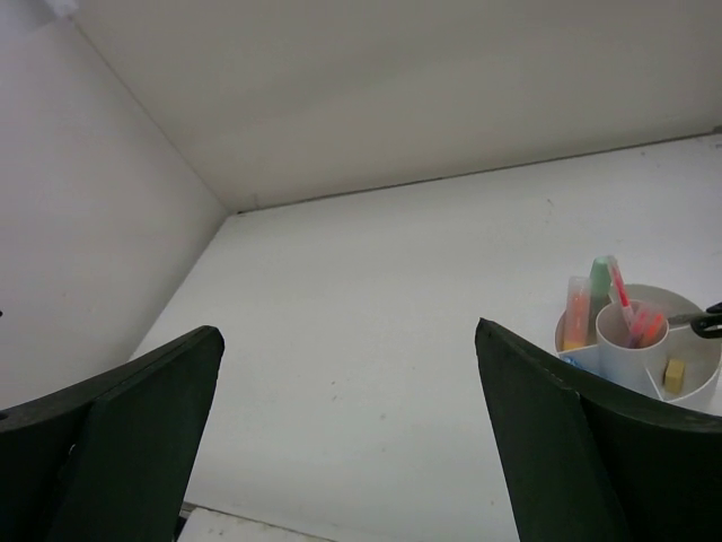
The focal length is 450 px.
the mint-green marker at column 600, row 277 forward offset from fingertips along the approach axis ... 9 in
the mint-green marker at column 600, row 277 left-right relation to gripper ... Right
